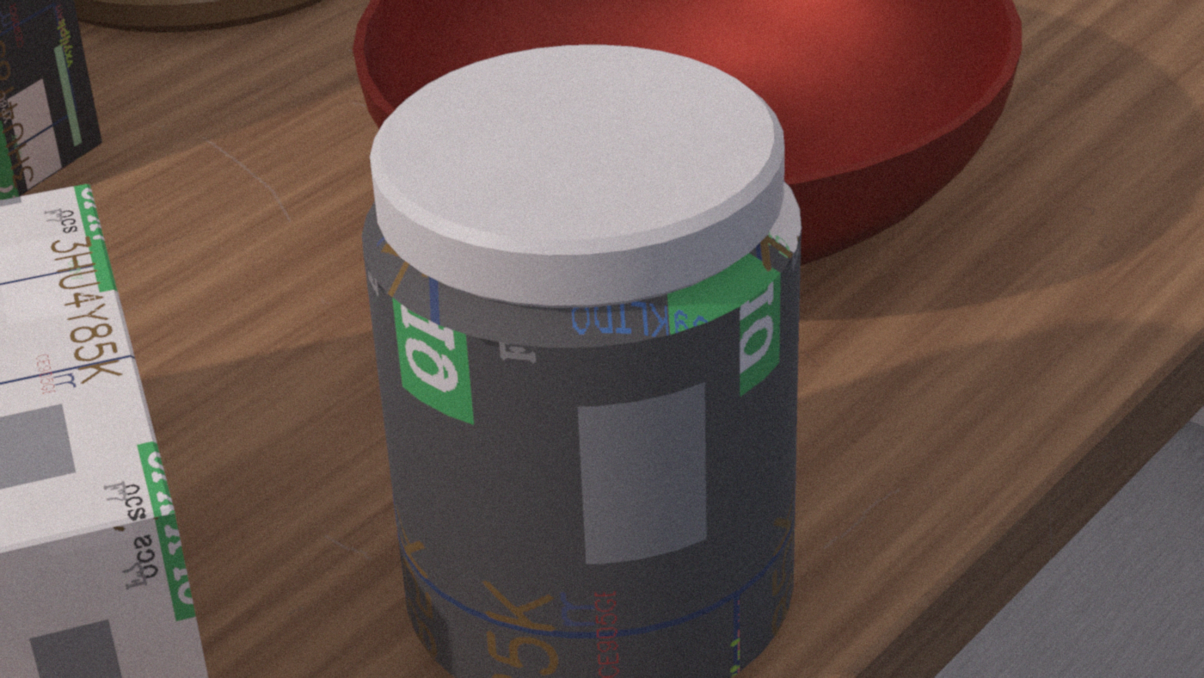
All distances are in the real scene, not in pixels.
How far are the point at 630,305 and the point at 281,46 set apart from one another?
36.1cm

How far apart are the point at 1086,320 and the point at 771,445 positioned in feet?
0.560

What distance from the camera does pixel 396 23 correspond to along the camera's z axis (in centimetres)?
61.6

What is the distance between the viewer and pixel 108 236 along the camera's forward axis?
2.005 feet

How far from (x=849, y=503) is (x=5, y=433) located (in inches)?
7.82

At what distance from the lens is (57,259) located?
0.468 meters

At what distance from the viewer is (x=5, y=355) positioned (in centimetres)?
43.7

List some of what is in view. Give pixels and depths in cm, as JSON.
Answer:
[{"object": "jar", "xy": [588, 364], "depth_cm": 38.1}]

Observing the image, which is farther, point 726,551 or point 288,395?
point 288,395

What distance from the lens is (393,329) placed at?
15.77 inches

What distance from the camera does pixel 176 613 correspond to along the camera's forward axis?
0.407m

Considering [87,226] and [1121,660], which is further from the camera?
[1121,660]

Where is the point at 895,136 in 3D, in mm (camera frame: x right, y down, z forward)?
(88, -61, 617)

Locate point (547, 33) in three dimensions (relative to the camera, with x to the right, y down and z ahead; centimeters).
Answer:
(-1.7, -9.8, 65.8)

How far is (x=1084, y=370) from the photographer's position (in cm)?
53.8

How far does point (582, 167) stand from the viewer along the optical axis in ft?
1.290

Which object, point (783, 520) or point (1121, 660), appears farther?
point (1121, 660)

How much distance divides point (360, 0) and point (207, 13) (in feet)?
0.185
